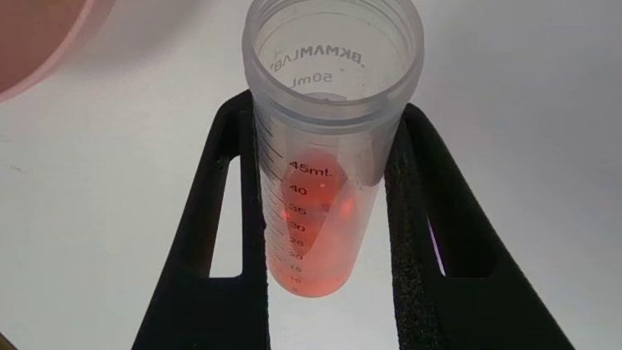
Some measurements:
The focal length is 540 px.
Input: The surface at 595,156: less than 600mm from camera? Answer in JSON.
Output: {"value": true}
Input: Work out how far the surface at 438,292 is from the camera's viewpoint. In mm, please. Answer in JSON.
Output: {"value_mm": 79}
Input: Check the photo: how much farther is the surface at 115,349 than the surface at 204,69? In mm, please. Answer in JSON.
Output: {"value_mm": 42}
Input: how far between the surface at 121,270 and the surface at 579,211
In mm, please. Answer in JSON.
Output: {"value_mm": 233}
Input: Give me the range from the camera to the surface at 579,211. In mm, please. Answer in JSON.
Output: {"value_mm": 265}
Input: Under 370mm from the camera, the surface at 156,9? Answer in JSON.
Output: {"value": true}
